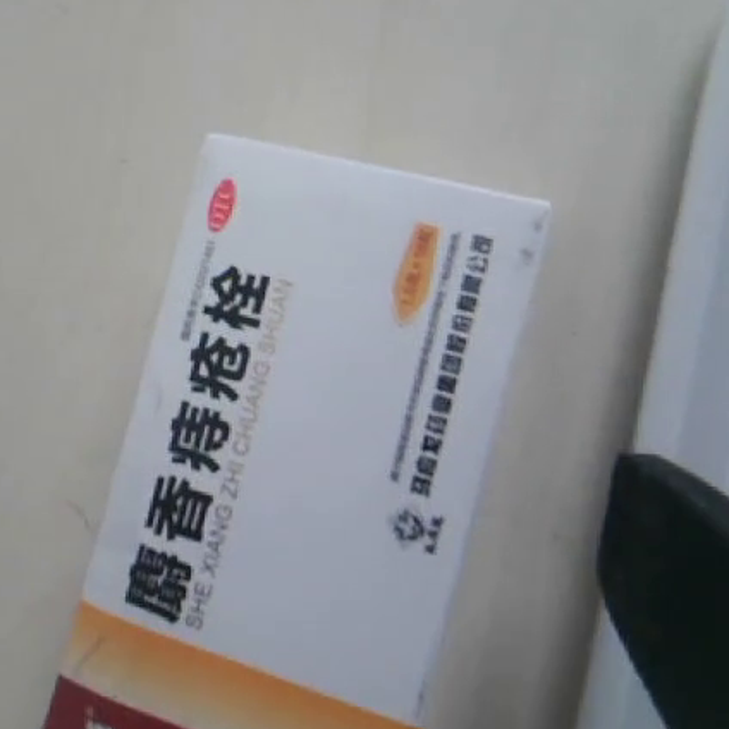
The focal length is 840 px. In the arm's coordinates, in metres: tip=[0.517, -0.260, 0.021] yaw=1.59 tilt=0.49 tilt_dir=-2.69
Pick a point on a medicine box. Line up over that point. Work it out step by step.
Medicine box: pixel (310, 478)
Where the gripper would land: (296, 497)
Offset right in the picture ≈ 0.002 m
Offset up in the picture ≈ 0.003 m
Picture right, in the arm's axes = (cos(yaw), sin(yaw)) = (cos(1.59), sin(1.59)) = (-0.019, 1.000)
Picture up, in the arm's axes = (-sin(yaw), cos(yaw)) = (-1.000, -0.019)
Move = offset right × picture right + offset up × picture up = 0.002 × (-0.019, 1.000) + 0.003 × (-1.000, -0.019) = (-0.003, 0.002) m
New position = tip + move = (0.517, -0.260) + (-0.003, 0.002) = (0.514, -0.258) m
Length of the move = √((-0.003)² + 0.002²) = 0.004 m
Lined up before moving (within 0.02 m)? 0.004 < 0.02, so yes
